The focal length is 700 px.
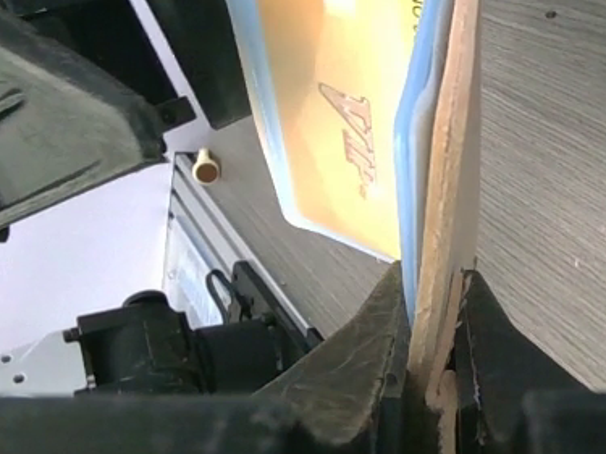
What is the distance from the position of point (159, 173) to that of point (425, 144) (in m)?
0.76

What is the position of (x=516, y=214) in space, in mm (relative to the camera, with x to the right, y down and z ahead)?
(104, -6, 329)

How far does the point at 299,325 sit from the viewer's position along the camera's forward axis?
55.5 centimetres

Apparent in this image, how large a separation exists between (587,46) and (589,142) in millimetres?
42

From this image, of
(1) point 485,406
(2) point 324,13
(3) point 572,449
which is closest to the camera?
(3) point 572,449

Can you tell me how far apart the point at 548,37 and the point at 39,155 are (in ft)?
0.74

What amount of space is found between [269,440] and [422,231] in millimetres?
63

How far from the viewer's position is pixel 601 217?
0.28 meters

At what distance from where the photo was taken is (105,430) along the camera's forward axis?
36 mm

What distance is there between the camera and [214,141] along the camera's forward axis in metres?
0.70

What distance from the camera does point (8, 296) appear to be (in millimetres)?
809

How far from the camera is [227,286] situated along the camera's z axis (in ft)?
2.18

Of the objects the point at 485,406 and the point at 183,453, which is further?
the point at 485,406

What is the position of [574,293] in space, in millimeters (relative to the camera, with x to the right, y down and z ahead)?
(121, 30, 298)

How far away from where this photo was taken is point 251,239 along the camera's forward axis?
2.094ft

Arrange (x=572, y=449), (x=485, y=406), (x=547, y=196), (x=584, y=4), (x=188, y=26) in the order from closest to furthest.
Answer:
(x=572, y=449) → (x=485, y=406) → (x=188, y=26) → (x=584, y=4) → (x=547, y=196)

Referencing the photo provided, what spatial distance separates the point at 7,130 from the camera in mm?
168

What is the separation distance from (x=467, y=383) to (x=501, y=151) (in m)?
0.27

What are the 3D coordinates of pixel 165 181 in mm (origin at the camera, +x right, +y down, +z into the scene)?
(-149, -52, 834)

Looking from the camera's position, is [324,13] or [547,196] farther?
[547,196]

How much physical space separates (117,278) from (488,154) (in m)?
0.60

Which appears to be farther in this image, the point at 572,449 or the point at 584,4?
the point at 584,4

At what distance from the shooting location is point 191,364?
0.52 metres
